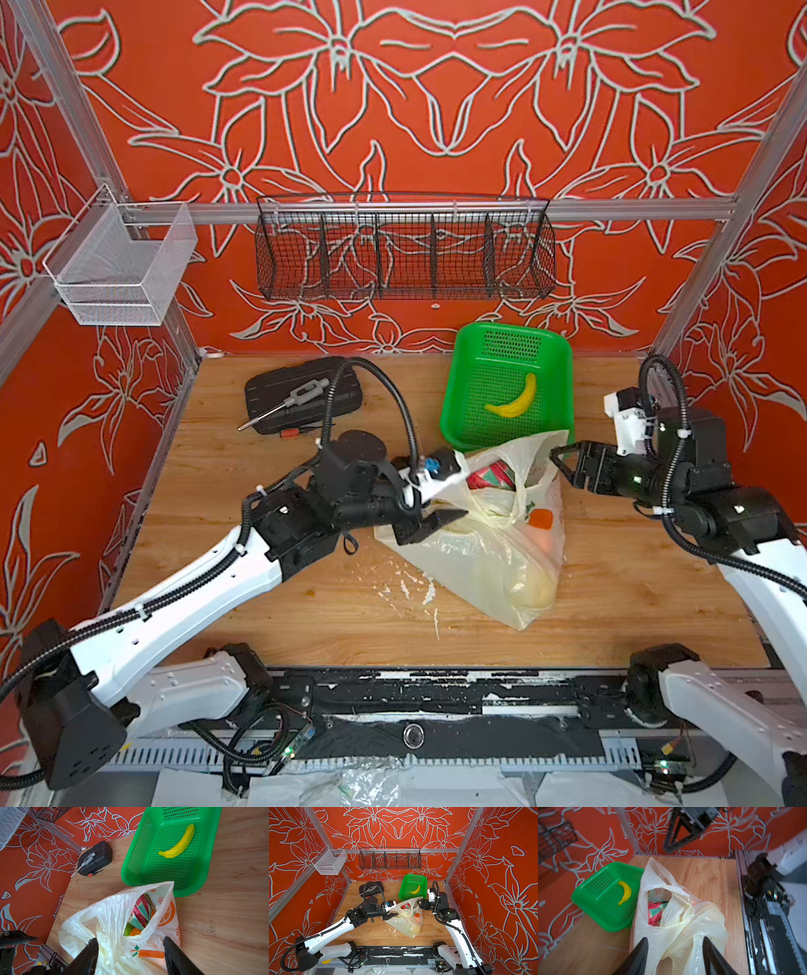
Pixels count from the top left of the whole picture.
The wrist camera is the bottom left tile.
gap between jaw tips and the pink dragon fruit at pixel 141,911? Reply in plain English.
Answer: Straight-line range from the fingertips to the pink dragon fruit at pixel 141,911: 0.161 m.
